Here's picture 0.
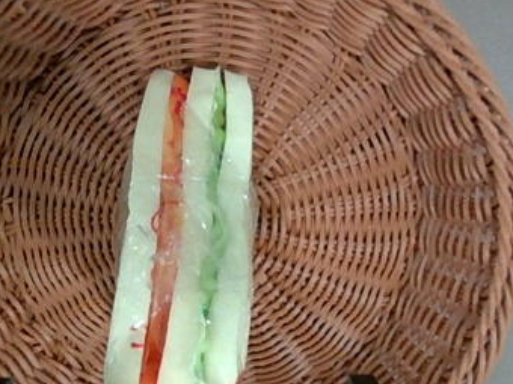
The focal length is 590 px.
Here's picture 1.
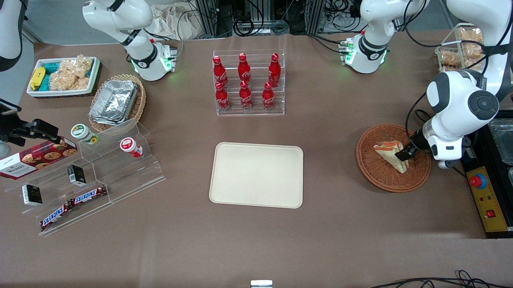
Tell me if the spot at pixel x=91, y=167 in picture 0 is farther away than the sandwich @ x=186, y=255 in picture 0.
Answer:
yes
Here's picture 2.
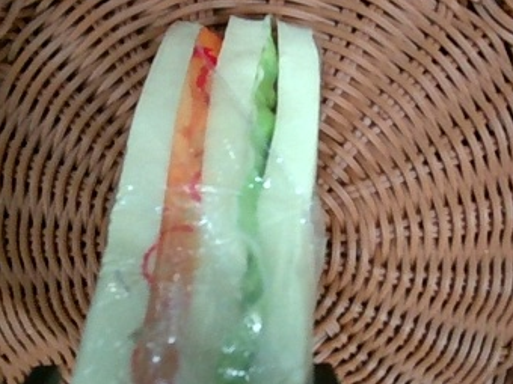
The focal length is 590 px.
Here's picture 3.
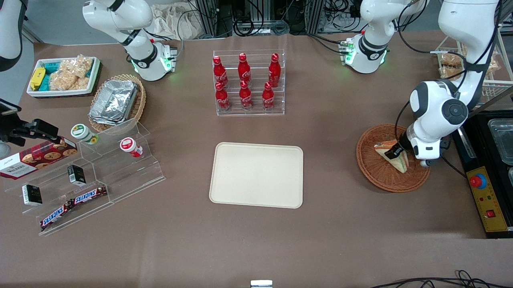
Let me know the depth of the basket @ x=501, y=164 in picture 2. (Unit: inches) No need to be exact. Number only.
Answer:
8
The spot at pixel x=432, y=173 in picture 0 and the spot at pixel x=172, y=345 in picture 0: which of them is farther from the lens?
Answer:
spot at pixel x=432, y=173 in picture 0
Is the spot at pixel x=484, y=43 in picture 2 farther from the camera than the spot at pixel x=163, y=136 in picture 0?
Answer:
no
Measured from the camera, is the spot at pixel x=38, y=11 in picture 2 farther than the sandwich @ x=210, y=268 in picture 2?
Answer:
yes
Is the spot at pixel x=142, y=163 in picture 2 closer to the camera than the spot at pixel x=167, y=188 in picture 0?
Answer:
yes
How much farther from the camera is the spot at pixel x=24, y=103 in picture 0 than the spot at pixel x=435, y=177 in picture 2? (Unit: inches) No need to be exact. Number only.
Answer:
4
